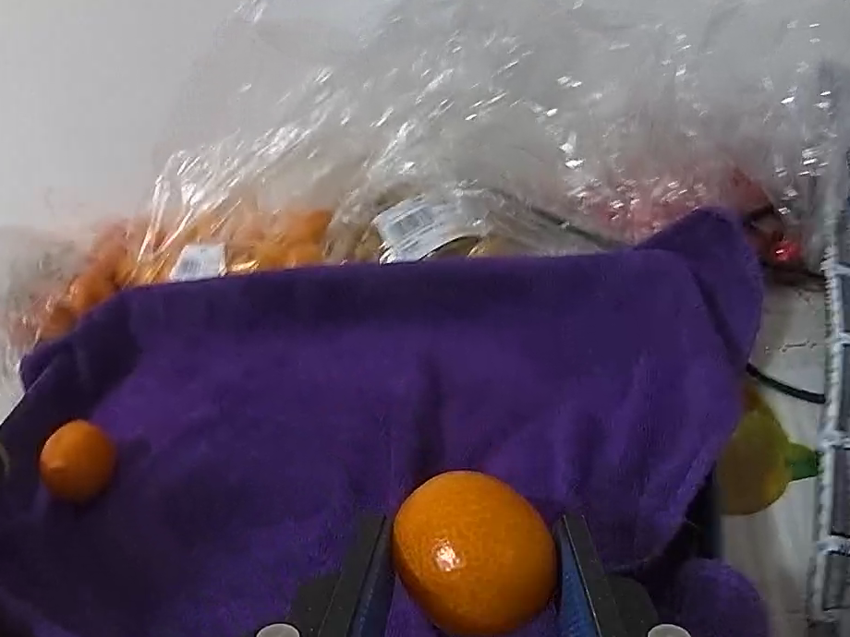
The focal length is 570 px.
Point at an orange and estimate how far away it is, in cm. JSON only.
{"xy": [474, 551], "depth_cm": 10.1}
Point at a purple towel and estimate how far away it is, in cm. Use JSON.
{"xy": [264, 410], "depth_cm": 24.9}
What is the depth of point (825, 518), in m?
0.143
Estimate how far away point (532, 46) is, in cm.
26.9
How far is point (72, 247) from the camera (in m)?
0.362
